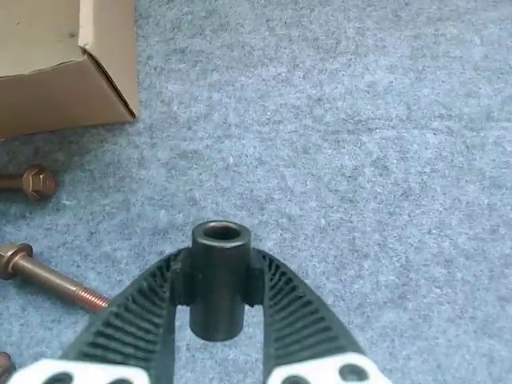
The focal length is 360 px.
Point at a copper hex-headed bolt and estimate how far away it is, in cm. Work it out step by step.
Position in the image: (38, 182)
Endpoints: (28, 167), (28, 197)
Apparent span = 197 - 167 = 30 px
True span: about 1.7 cm
Distance from the camera = focal length * true span / apparent span = 360 * 1.7 / 30 = 20.4 cm
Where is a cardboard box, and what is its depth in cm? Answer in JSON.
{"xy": [94, 79], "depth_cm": 17.3}
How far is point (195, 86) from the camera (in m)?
0.226
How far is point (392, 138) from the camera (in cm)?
21.2
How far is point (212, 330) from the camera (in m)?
0.116
